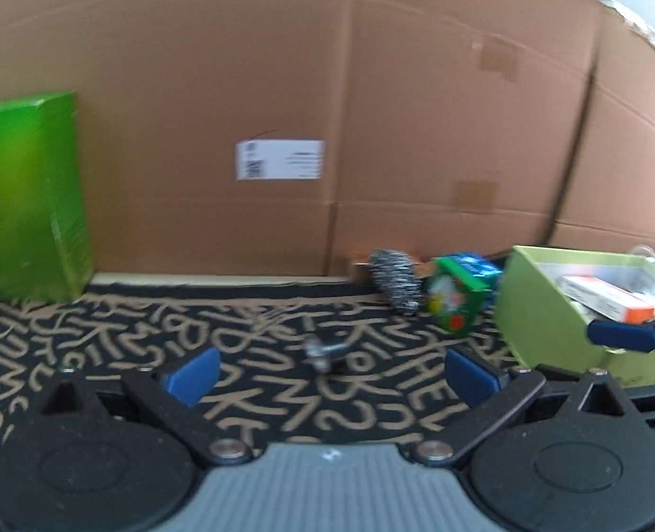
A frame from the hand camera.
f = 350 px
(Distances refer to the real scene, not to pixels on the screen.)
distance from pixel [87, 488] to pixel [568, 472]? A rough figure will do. About 8 centimeters.
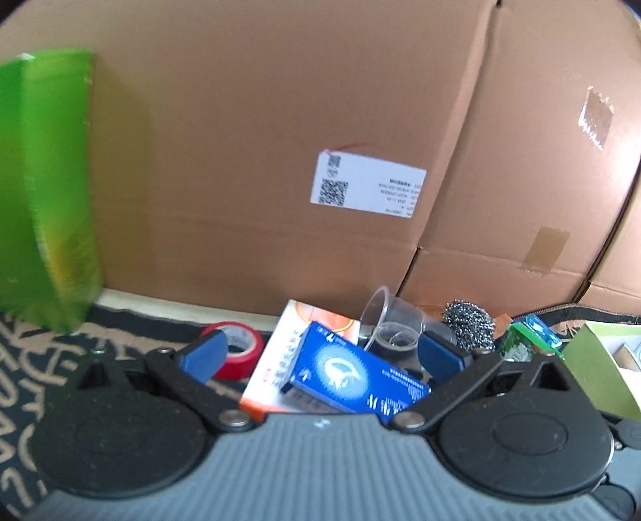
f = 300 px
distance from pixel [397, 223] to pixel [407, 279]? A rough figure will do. About 6 centimeters.
